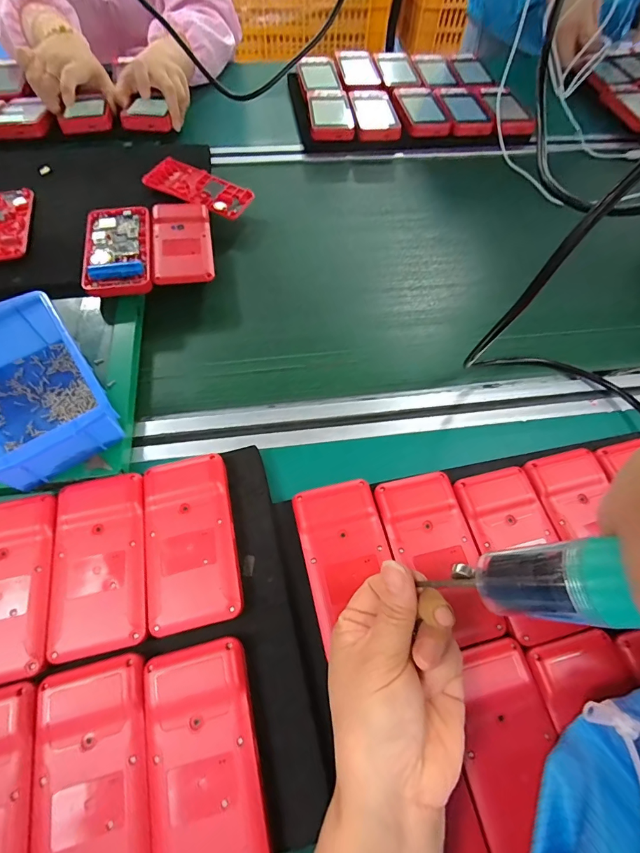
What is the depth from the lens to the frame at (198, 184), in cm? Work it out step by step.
Edge pixels: (151, 169), (248, 207)
Actual size parallel to the image plane: about 12.4 cm
Size in pixels = sqrt((248 - 151)^2 + (207 - 169)^2) = 104 px
Focal length: about 390 px
Depth = focal length * actual size / size in pixels = 390 * 12.4 / 104 = 46.5 cm
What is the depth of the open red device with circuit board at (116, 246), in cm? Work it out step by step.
Edge pixels: (116, 208), (116, 296)
Actual size parallel to the image plane: about 9.1 cm
Size in pixels = 296 - 208 = 88 px
Depth = focal length * actual size / size in pixels = 390 * 9.1 / 88 = 40.3 cm
